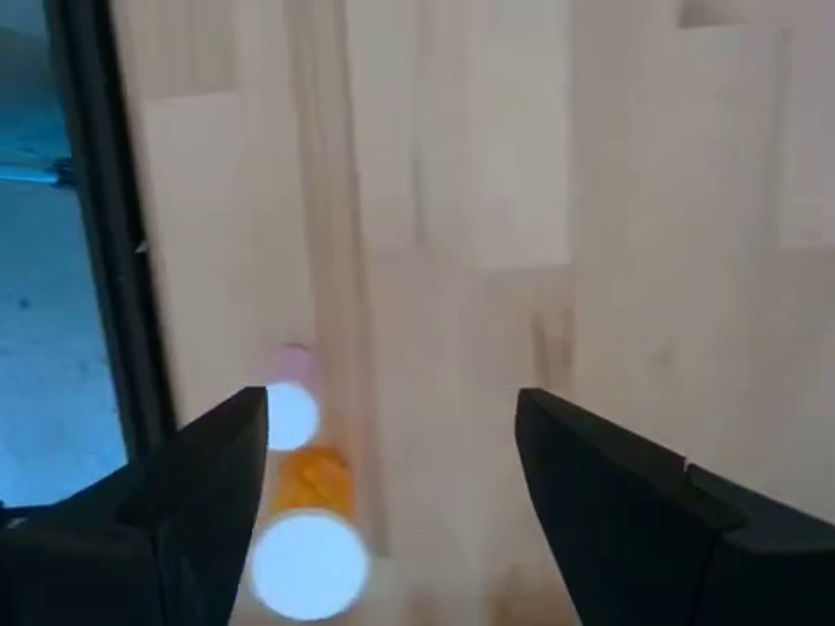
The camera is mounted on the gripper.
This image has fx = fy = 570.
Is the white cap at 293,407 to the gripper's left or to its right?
Left.

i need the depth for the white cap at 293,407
21.1 cm.

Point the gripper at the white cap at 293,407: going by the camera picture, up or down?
Down.

